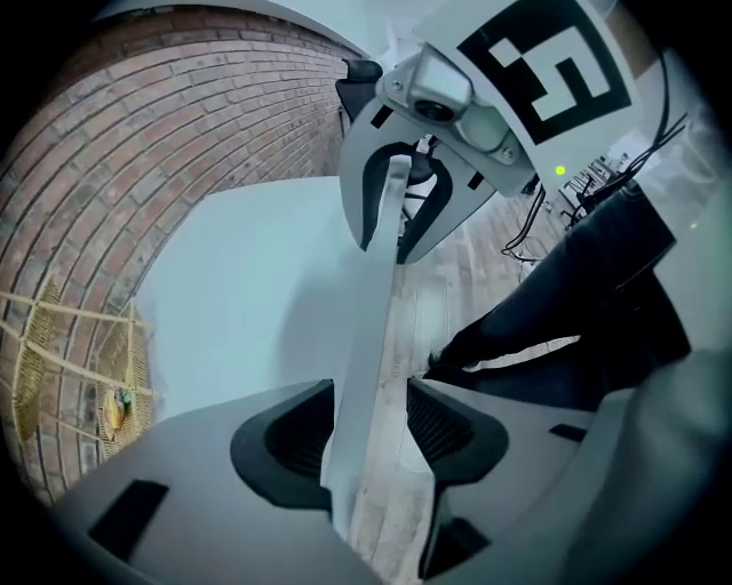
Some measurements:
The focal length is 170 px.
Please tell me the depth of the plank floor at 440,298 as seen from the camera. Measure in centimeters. about 100.3 centimeters
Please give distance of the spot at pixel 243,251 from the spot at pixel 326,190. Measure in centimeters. about 21.0 centimeters
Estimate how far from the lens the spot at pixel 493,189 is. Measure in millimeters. about 87 millimeters
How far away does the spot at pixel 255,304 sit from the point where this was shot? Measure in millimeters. about 178 millimeters
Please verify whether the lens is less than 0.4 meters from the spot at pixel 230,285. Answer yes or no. yes
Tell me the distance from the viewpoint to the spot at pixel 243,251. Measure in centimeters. about 26.3 centimeters
